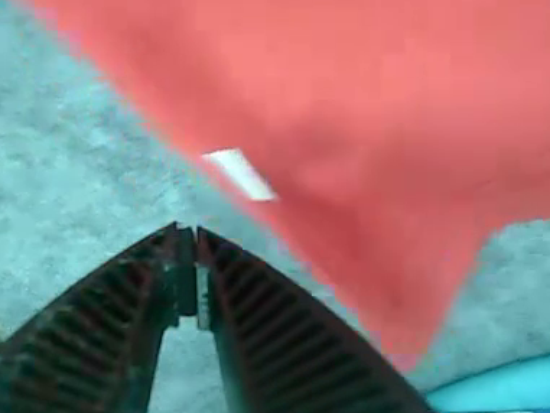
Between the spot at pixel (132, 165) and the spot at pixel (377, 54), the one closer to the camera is the spot at pixel (377, 54).
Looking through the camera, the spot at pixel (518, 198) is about 7 inches away.
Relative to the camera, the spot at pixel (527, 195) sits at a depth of 7 inches.
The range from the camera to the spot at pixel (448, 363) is 9 inches.
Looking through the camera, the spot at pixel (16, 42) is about 7 inches away.
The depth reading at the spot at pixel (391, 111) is 7 inches.
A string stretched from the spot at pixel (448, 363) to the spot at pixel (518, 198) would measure 3 inches.
